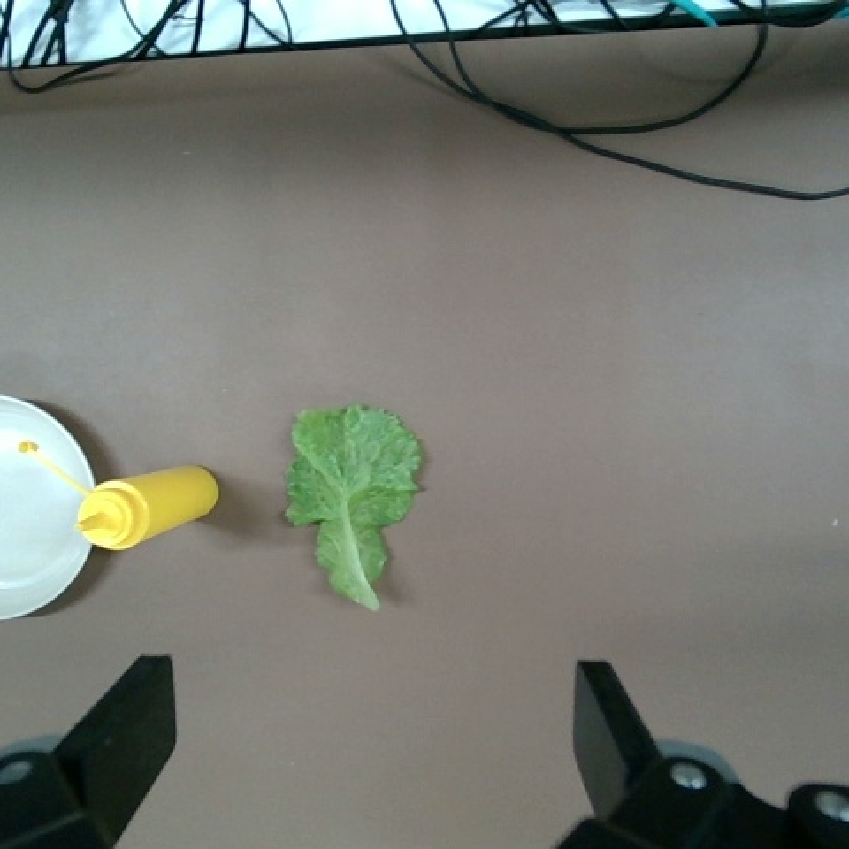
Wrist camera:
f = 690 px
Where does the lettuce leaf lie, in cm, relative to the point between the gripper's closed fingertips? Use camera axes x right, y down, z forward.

[-4.9, -0.5, 41.0]

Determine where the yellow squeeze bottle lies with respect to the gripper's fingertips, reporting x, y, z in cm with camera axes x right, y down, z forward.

[-18.2, -0.5, 31.2]

